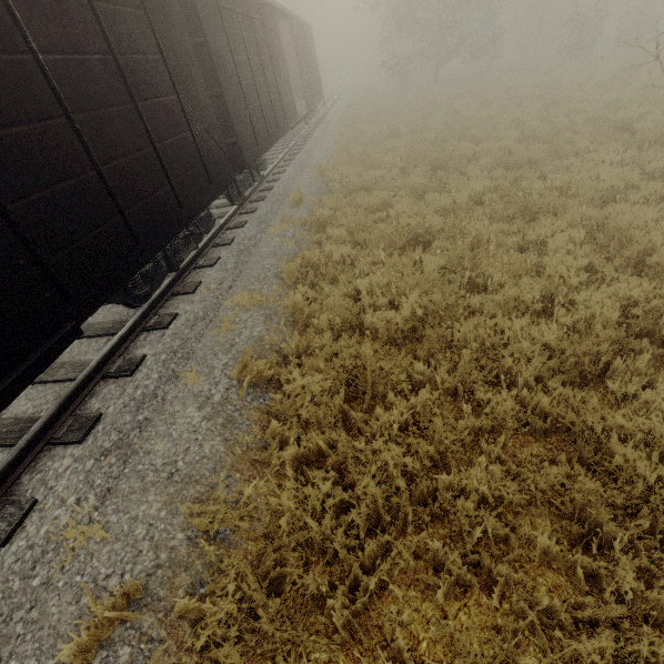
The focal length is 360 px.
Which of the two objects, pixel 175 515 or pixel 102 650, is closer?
pixel 102 650

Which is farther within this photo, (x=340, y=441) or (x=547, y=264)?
(x=547, y=264)

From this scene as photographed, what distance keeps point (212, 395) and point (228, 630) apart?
93.7 inches

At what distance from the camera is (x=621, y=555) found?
2.45 m

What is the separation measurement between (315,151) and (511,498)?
16183 mm

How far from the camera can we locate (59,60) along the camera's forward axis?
369 cm

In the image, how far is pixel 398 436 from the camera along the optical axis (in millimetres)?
3806

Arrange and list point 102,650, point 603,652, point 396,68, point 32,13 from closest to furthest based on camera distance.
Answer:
1. point 603,652
2. point 102,650
3. point 32,13
4. point 396,68

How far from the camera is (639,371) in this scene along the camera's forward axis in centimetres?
370

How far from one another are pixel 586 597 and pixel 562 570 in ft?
0.99

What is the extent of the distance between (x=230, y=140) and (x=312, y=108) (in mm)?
11647

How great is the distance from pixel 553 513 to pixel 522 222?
18.2 ft

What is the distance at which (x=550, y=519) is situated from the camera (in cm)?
303

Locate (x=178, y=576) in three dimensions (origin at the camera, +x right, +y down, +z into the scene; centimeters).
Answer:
(-123, 196, 284)

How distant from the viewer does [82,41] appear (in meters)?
4.01

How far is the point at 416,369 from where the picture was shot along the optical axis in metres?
4.38

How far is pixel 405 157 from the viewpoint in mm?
12354

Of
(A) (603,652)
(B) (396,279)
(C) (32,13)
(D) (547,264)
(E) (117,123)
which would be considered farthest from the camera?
(B) (396,279)

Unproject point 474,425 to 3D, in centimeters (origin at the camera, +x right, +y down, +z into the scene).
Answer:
(149, 98, 370)

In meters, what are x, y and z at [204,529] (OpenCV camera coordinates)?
(-1.10, 1.70, 3.06)

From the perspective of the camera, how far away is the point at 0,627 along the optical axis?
262 cm

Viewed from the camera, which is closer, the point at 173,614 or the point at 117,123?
the point at 173,614

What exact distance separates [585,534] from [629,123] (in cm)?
1220
